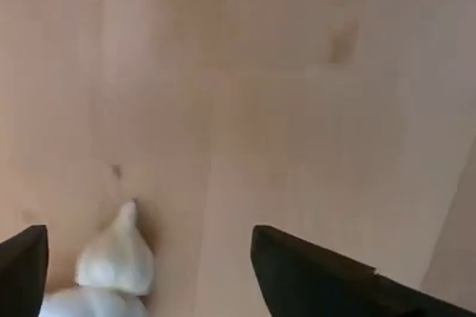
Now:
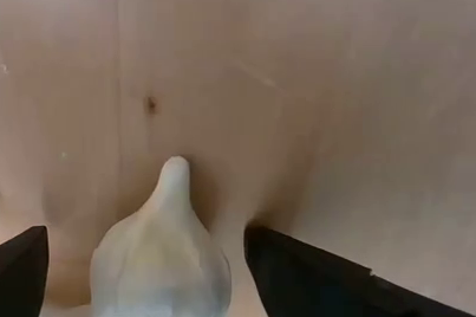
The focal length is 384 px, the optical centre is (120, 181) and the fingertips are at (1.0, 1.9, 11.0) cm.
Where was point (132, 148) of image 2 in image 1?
[107, 196]
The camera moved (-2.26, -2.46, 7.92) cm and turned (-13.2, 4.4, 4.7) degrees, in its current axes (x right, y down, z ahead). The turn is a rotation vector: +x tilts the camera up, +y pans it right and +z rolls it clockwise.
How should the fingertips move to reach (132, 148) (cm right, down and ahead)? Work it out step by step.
Match in image 1: (107, 196)
Lens distortion: small
With the camera's turn undone = (107, 196) rotated by (13.2, -4.4, -4.7) degrees = (74, 109)
Disparity in x = 74 − 132 = -58 px
Pixels from centre = 74 − 120 = -46 px
Depth = (focal length × move right − pixels from centre × move ahead) ÷ disparity = (384 × (-2.26) − (-46) × 7.92) ÷ (-58) = (-867.84 − (-364.32)) ÷ (-58) = -503.52 ÷ (-58) = 8.7 cm
Right of the camera = (x − centre x) × depth ÷ focal length = (132 − 120) × 8.7 ÷ 384 = 0.3 cm
Down from the camera = (y − centre y) × depth ÷ focal length = (148 − 181) × 8.7 ÷ 384 = -0.7 cm
Offset = (right, down, depth) − fingertips = (0.3, -0.7, 8.7) − (1.0, 1.9, 11.0) = (-0.7, -2.6, -2.3) cm
If I closed now, would that point be between the fingertips? no
